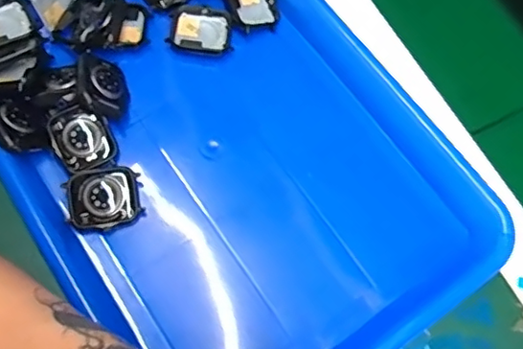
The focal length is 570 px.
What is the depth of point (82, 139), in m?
0.366
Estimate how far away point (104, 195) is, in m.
0.354
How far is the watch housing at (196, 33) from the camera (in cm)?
42.6
